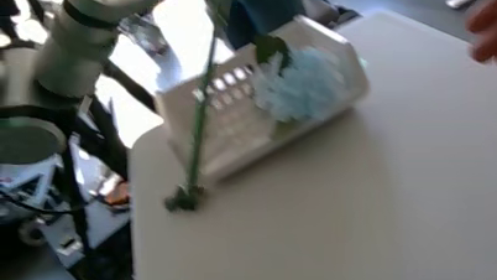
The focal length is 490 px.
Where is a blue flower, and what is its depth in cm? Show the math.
Location: (309, 82)
Edge pixels: (296, 49), (301, 118)
Size in pixels = √((301 − 296)² + (118 − 49)²) = 69 px
Real size ≈ 12.7 cm
Depth = focal length × real size / size in pixels = 490 × 12.7 / 69 = 90.2 cm
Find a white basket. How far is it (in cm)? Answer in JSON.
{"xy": [235, 131], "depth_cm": 99.7}
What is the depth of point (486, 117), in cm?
75.8
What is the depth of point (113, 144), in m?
1.28
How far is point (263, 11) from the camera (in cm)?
142.7
